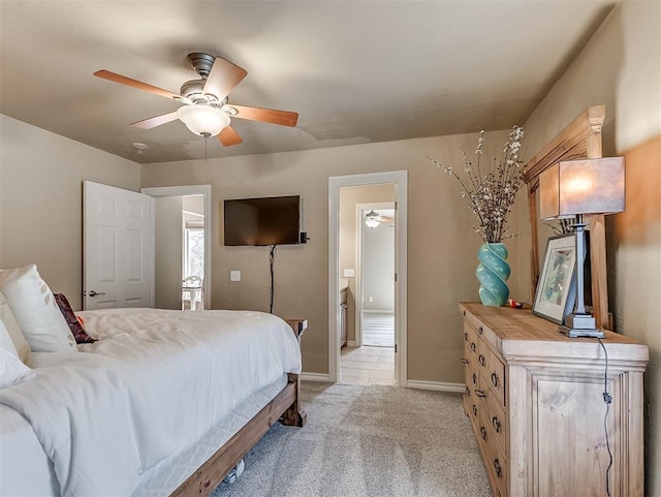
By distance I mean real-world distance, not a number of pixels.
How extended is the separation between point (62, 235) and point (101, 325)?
192cm

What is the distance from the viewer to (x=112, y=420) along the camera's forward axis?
1.08 metres

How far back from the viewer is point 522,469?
1414 millimetres

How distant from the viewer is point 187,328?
184 cm

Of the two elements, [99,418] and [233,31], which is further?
[233,31]

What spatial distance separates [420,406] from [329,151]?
2568 millimetres

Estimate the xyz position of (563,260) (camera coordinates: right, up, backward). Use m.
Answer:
(1.17, -0.06, -1.75)

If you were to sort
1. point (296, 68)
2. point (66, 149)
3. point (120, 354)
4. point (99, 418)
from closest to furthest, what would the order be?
point (99, 418)
point (120, 354)
point (296, 68)
point (66, 149)

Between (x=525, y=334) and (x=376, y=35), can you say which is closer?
(x=525, y=334)

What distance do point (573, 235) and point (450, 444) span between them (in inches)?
60.9

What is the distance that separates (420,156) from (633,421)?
8.56 ft

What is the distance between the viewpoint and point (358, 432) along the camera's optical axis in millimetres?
2467

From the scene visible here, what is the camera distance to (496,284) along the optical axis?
2.43m

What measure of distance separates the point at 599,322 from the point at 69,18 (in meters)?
2.84

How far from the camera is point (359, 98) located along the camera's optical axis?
2.53 metres

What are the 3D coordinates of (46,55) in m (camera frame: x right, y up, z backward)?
(-1.61, 1.10, -1.98)

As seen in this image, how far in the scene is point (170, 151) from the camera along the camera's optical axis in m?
3.75

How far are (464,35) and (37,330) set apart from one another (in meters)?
2.39

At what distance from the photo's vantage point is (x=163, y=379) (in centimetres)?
133

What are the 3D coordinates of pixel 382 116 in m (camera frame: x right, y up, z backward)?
(0.42, 1.07, -2.84)

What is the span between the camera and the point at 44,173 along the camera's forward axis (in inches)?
124

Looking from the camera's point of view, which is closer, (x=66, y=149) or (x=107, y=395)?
(x=107, y=395)

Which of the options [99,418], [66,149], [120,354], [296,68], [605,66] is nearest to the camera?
[99,418]
